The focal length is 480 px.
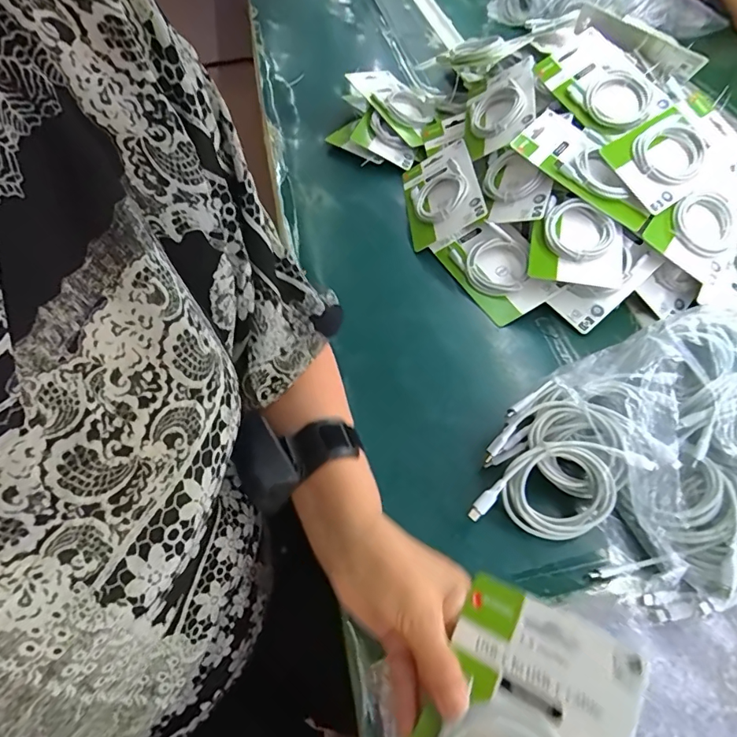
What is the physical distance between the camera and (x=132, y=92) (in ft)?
0.638

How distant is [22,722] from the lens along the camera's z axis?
182 millimetres

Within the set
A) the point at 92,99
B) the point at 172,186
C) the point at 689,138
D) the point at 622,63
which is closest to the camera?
the point at 92,99

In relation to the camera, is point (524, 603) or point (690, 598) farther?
point (690, 598)

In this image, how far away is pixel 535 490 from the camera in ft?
1.427

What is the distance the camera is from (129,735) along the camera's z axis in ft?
0.856

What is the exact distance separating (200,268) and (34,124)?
0.302 feet

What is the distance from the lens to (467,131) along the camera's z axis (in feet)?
2.220

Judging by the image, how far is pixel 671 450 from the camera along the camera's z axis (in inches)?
16.09

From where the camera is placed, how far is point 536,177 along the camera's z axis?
22.92 inches

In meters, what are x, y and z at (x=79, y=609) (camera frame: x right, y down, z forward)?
(-0.122, 0.102, 0.201)

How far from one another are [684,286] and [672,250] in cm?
4.9

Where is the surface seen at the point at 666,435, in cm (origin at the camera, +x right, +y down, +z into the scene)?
(25.7, 5.8, 41.0)

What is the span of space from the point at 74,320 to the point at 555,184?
1.822ft

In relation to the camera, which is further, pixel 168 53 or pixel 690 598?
pixel 690 598

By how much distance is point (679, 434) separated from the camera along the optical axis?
16.38 inches

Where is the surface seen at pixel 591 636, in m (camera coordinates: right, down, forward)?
(0.129, 0.154, 0.274)

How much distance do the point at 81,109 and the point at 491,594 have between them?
0.331 m

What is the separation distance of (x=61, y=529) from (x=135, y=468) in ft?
0.119

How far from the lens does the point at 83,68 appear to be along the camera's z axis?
0.182 meters

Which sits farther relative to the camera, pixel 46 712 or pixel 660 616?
pixel 660 616

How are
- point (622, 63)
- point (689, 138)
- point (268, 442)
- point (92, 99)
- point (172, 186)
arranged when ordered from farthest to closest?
point (622, 63) > point (689, 138) > point (268, 442) > point (172, 186) > point (92, 99)

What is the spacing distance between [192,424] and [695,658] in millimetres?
406
